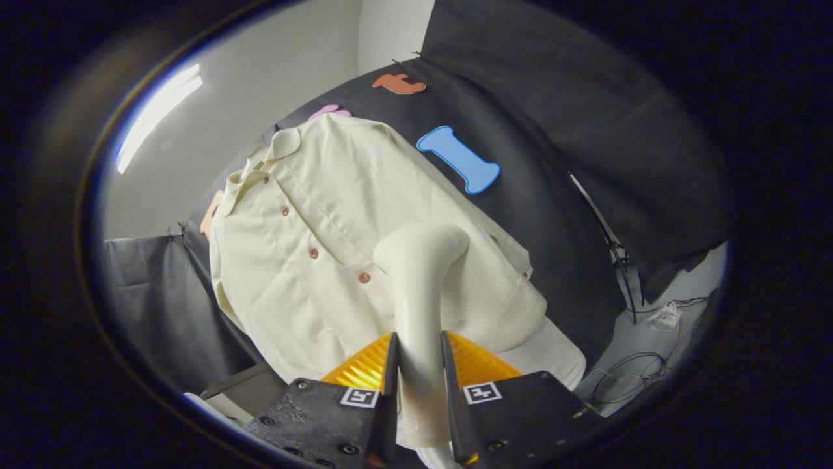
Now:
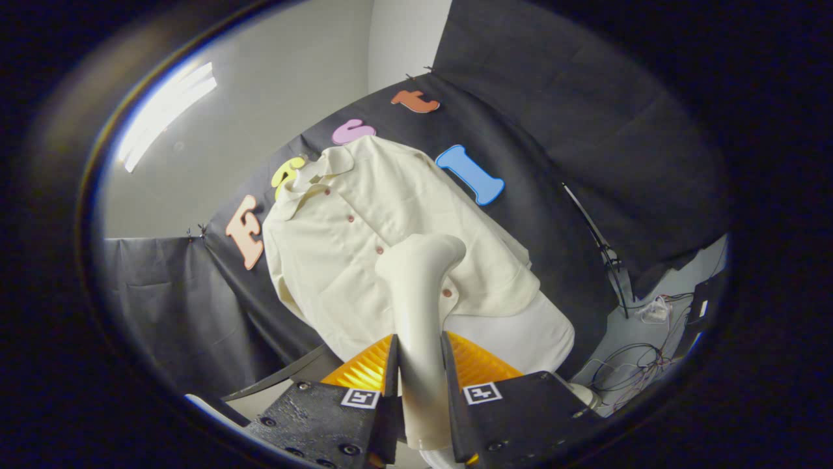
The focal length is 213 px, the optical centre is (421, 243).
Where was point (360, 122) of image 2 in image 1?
[337, 107]
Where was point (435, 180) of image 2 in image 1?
[395, 156]
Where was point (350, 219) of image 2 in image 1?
[284, 211]
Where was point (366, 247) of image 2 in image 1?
[299, 248]
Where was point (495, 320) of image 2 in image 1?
hidden
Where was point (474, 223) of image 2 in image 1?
[449, 212]
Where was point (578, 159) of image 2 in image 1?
[585, 144]
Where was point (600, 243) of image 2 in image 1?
[609, 239]
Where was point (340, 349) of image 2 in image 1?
[278, 369]
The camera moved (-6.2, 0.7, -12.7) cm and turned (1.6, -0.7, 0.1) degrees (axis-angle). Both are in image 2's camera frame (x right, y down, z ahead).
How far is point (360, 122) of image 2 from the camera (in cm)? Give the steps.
Match in image 1: (337, 107)
Lens distortion: too large to triangulate
Depth ~ 86.8 cm
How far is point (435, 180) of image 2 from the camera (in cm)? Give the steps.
Match in image 1: (395, 156)
Lens distortion: too large to triangulate
Depth ~ 41.3 cm
